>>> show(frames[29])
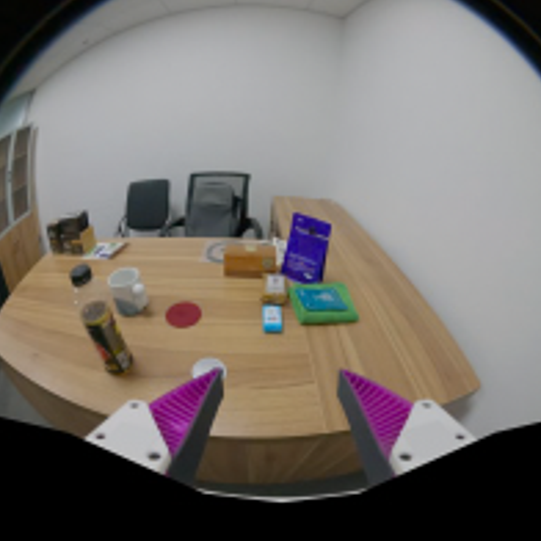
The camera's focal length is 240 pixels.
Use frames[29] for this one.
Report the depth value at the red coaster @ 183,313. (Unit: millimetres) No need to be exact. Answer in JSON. {"value_mm": 567}
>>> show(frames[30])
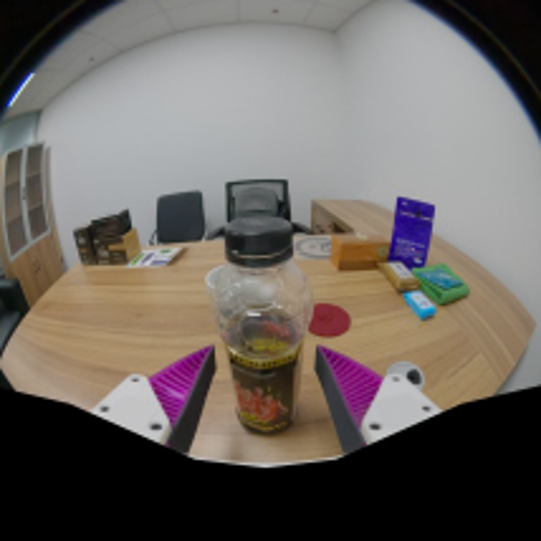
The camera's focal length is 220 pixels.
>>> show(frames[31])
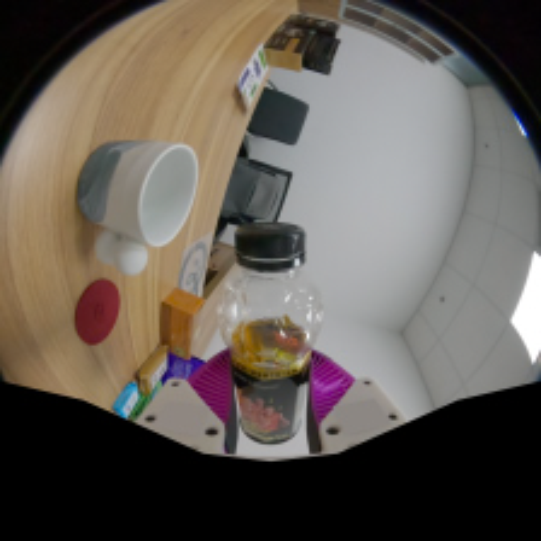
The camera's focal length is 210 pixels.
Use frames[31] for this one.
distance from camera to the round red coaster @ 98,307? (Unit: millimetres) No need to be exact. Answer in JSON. {"value_mm": 190}
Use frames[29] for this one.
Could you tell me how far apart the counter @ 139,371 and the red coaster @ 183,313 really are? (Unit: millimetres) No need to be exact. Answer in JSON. {"value_mm": 195}
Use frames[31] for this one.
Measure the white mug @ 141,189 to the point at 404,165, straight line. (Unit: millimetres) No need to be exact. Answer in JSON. {"value_mm": 1852}
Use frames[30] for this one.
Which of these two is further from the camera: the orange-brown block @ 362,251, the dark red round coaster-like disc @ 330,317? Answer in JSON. {"value": "orange-brown block"}
